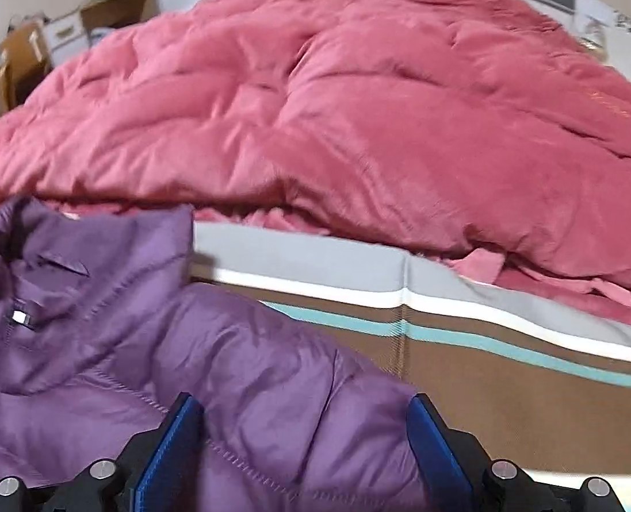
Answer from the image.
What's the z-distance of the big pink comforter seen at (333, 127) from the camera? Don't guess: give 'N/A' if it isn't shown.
I'd estimate 11.7 inches.
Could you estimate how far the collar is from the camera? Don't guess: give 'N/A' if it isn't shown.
6.1 inches.
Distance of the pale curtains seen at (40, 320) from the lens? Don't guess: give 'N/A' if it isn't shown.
N/A
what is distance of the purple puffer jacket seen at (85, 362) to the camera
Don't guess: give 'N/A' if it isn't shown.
Close to 4.6 inches.
